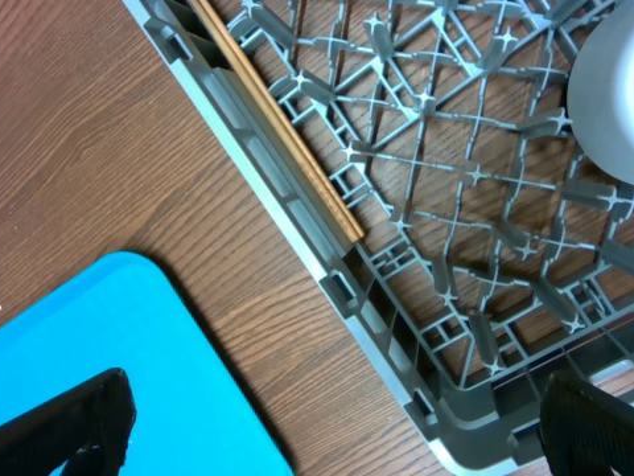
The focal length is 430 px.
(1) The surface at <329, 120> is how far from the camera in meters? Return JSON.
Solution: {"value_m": 0.339}
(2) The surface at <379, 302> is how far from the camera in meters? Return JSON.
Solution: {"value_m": 0.337}
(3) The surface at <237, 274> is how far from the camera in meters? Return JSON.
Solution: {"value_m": 0.393}
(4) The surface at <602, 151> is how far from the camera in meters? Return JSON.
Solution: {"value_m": 0.248}
